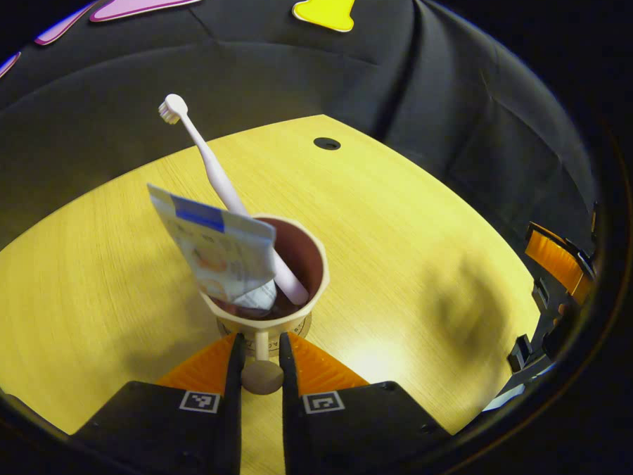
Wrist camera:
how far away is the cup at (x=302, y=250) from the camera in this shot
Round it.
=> 16 cm
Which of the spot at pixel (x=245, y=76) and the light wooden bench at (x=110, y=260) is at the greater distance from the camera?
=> the spot at pixel (x=245, y=76)
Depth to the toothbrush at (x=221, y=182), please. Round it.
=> 12 cm
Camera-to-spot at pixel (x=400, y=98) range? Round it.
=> 53 cm
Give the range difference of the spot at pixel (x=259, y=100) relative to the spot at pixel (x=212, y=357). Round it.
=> 23 cm
